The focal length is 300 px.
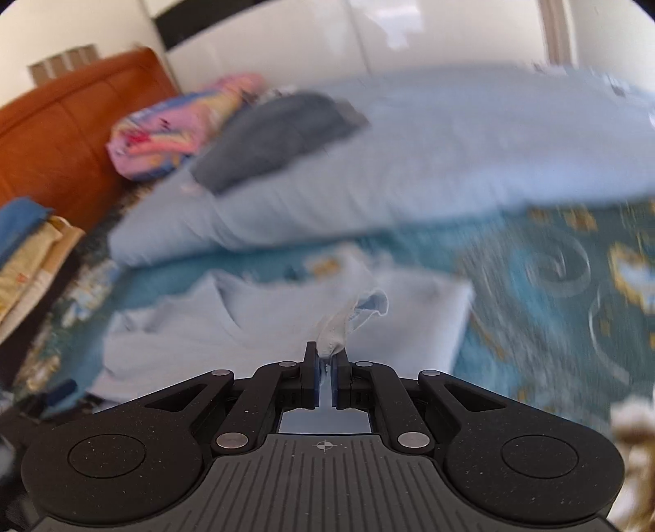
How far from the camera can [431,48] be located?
44.84 inches

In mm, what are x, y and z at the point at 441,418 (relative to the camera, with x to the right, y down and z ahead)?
(30, 35, 69)

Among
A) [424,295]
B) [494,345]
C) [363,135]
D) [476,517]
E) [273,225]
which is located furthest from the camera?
[363,135]

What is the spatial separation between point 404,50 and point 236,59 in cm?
87.7

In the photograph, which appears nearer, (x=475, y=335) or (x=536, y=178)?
(x=475, y=335)

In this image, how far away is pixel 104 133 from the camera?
829 mm

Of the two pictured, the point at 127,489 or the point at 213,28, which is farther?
the point at 213,28

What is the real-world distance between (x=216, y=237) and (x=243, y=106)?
3.108ft

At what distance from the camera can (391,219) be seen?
0.32 m

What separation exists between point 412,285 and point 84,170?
3.620 ft

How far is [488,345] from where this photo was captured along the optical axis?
0.20 metres

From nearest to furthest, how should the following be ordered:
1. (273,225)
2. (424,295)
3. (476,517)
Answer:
1. (476,517)
2. (424,295)
3. (273,225)

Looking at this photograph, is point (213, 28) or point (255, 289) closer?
point (255, 289)

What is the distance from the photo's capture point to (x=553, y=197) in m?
0.26

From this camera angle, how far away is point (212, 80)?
1.36 metres

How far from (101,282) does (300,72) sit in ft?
4.57

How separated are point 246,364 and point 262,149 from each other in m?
0.31

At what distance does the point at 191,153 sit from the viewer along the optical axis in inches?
33.83

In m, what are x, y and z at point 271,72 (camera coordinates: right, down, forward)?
(-0.279, -1.098, 1.328)

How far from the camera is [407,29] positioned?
1086 mm

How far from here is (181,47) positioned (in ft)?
3.98

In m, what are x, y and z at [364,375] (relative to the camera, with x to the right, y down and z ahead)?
(0.013, 0.031, 0.096)

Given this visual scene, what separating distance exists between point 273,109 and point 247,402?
538 millimetres
